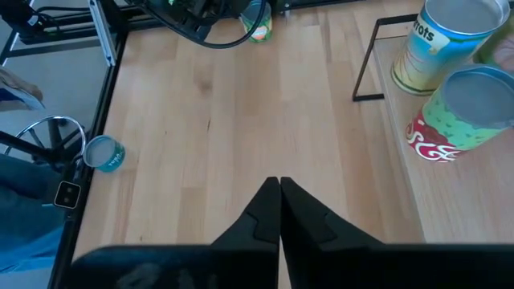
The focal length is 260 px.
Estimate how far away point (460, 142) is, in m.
0.23
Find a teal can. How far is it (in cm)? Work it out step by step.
Location: (104, 152)
Opposite edges: (87, 145), (122, 162)
Size in pixels = sqrt((122 - 87)**2 + (162 - 145)**2) = 39 px
True size ~ 7.5 cm
Depth = focal length * true size / size in pixels = 260 * 7.5 / 39 = 50.0 cm
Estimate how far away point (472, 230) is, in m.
0.25
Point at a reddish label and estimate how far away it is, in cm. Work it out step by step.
Location: (429, 143)
Opposite edges: (410, 123), (449, 161)
Size in pixels = sqrt((449 - 410)**2 + (161 - 123)**2) = 54 px
True size ~ 5.5 cm
Depth = focal length * true size / size in pixels = 260 * 5.5 / 54 = 26.5 cm
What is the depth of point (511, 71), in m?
0.29
